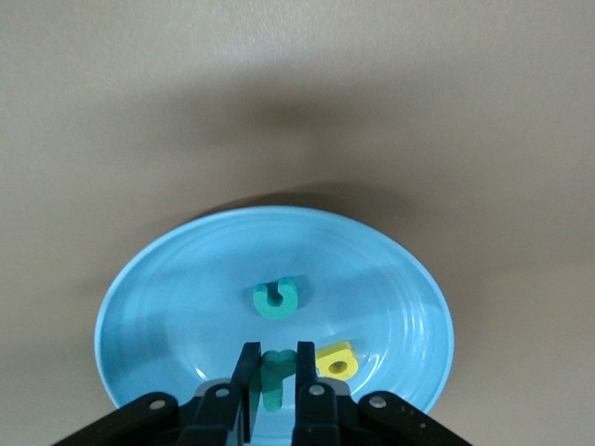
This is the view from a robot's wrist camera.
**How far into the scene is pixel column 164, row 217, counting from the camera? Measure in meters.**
0.188

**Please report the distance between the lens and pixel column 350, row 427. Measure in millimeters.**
107

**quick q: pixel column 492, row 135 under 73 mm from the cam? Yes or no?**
no

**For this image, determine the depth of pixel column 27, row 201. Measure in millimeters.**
181

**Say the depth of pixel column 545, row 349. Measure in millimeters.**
237

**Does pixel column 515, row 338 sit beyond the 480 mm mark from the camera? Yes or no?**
no

